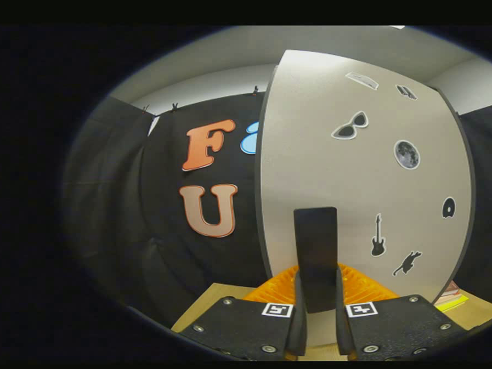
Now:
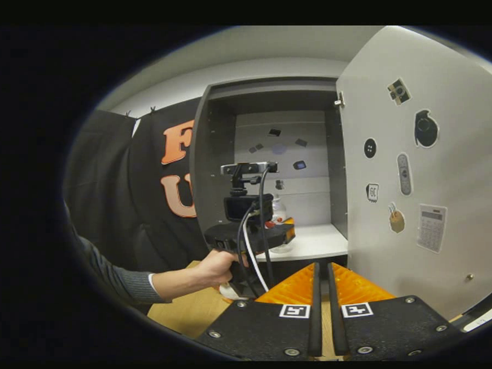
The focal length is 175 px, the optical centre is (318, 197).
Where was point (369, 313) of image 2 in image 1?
on the gripper
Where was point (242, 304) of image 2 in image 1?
on the gripper
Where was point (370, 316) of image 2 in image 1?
on the gripper
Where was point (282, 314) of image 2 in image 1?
on the gripper
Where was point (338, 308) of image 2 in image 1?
on the gripper
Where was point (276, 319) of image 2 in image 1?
on the gripper
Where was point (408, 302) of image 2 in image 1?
on the gripper
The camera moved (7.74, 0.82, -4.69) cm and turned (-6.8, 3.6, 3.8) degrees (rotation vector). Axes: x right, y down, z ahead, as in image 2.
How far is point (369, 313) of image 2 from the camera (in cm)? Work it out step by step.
Match in image 1: it moves with the camera, so can't triangulate
Depth by eye ≈ 5.8 cm
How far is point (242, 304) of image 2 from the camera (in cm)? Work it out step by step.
Match in image 1: it moves with the camera, so can't triangulate
Depth by eye ≈ 6.2 cm
